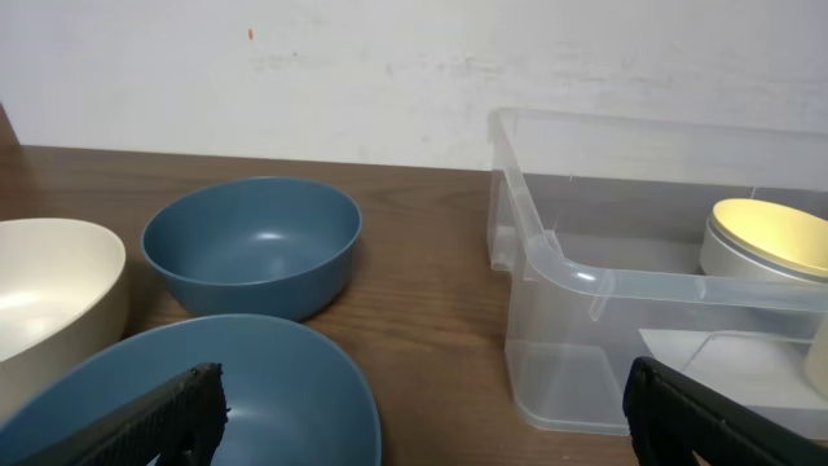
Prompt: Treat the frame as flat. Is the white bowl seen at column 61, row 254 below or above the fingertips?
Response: above

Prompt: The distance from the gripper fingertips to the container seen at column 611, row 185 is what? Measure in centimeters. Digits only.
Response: 41.1

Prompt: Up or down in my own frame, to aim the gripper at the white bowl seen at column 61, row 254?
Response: down

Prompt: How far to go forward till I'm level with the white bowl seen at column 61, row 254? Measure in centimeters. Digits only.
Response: 22.0

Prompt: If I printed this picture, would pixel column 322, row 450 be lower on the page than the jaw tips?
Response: yes

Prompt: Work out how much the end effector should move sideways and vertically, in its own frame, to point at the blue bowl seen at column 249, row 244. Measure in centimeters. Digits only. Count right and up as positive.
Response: (-16.1, -11.3)

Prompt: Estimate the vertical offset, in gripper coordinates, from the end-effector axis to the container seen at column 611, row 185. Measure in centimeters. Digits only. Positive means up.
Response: -7.6

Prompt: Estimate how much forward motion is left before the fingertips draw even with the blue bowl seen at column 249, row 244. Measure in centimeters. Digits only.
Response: 28.5

